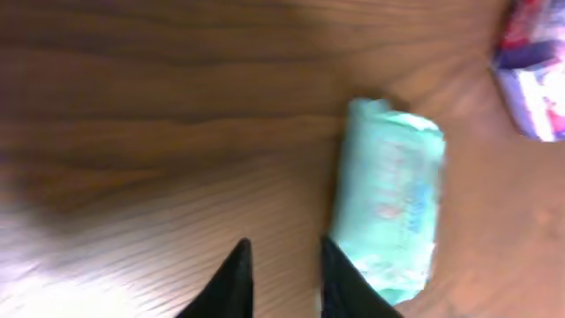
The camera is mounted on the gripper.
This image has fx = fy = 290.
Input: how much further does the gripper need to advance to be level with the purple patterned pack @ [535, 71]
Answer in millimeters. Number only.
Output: 218
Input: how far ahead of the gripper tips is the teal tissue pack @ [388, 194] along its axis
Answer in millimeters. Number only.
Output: 78
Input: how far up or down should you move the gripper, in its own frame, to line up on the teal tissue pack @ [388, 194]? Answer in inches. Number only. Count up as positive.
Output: -0.8
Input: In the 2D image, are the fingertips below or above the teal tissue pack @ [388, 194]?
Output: below
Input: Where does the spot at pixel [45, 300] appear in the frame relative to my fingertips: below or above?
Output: below
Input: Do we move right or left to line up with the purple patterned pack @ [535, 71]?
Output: right
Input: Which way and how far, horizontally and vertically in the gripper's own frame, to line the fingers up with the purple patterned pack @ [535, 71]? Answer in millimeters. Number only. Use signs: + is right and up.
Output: (248, 33)
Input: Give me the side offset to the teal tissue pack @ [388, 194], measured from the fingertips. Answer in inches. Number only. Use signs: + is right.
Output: 2.6
